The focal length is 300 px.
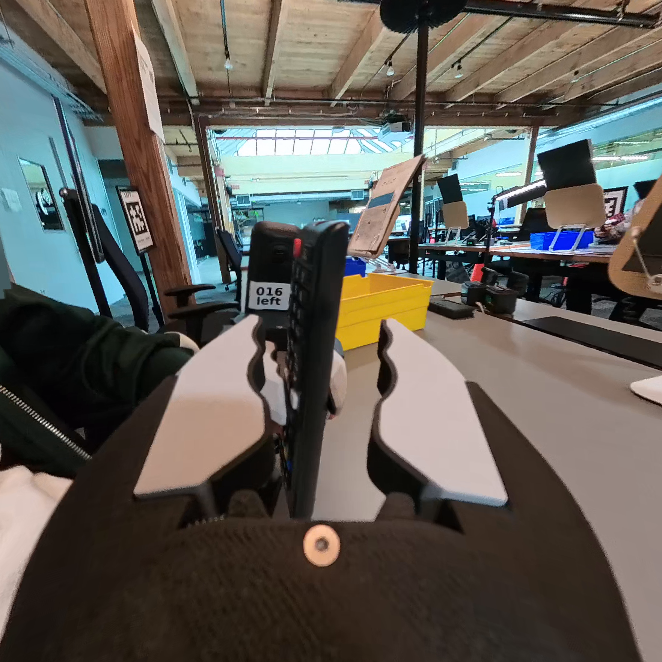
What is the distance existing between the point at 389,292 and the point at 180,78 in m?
5.486

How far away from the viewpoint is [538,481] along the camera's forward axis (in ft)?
0.216

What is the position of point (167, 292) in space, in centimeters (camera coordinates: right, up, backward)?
(-75.2, 17.3, -137.0)

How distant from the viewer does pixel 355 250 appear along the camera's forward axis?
1447mm

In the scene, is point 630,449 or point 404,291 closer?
point 630,449

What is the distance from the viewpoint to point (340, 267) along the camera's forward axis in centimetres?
12.9

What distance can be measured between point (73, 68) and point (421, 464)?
253.02 inches

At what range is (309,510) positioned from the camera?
0.566 feet

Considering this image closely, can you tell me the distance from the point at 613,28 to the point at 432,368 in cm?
718.7

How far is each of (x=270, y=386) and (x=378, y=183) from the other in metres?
1.538

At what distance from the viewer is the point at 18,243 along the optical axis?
3162mm

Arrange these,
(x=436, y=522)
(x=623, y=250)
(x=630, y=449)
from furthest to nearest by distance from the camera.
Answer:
(x=623, y=250) → (x=630, y=449) → (x=436, y=522)

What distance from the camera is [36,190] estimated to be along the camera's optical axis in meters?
3.574

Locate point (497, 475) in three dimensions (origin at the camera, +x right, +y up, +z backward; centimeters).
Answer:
(3.6, -3.2, -6.7)

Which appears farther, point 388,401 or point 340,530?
point 388,401

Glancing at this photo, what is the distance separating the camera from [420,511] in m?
0.067

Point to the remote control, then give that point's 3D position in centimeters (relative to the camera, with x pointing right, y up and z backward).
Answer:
(315, 366), at (-0.7, -1.7, -14.1)

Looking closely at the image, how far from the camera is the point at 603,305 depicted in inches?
93.98
